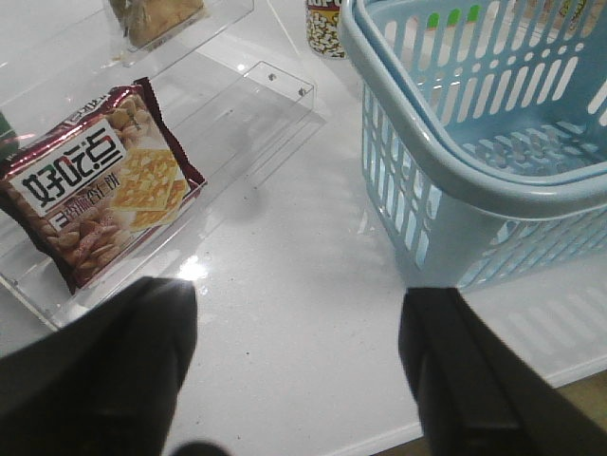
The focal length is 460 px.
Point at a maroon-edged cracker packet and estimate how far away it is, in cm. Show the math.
Position in the image: (108, 178)
Edges: (28, 232), (174, 136)
Size in pixels = √((174 - 28)² + (232 - 136)²) = 175 px
Physical size ≈ 13.6 cm
Depth = focal length × physical size / size in pixels = 460 × 13.6 / 175 = 35.7 cm
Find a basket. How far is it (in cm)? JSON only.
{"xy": [486, 94], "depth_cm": 49.3}
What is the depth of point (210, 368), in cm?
36.3
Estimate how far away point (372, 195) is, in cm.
45.1
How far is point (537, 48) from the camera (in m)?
0.450
